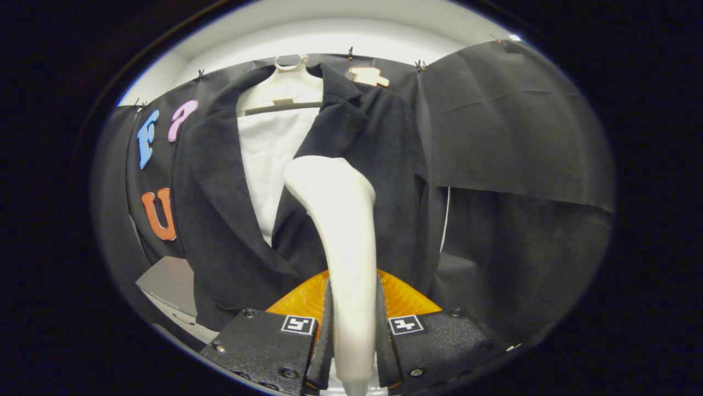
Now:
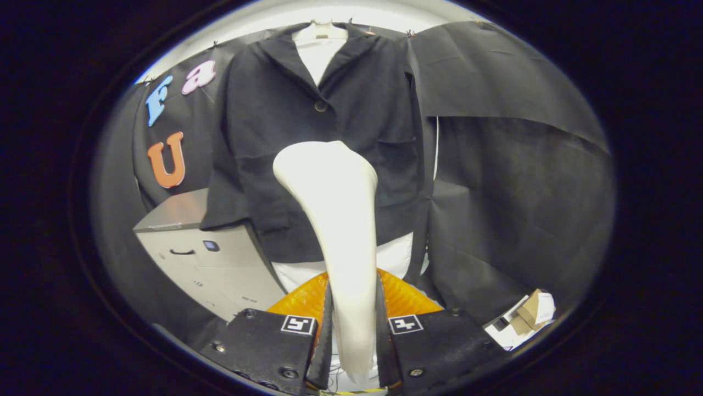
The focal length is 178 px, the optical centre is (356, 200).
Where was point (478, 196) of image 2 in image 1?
[485, 271]
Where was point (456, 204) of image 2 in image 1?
[461, 278]
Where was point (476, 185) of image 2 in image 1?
[485, 260]
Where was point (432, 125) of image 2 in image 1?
[442, 197]
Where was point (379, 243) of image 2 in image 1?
hidden
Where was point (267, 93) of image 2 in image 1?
[208, 235]
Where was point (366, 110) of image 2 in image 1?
hidden
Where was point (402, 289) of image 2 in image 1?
on the gripper
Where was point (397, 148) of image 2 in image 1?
hidden
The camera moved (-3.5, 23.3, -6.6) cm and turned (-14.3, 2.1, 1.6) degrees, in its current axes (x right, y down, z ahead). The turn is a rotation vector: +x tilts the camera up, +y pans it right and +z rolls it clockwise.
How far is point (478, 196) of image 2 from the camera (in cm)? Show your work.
Same point in image 1: (485, 271)
Lens distortion: too large to triangulate
Depth by eye ~ 73.5 cm
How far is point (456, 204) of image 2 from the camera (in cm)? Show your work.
Same point in image 1: (461, 278)
Lens distortion: too large to triangulate
Depth by eye ~ 85.7 cm
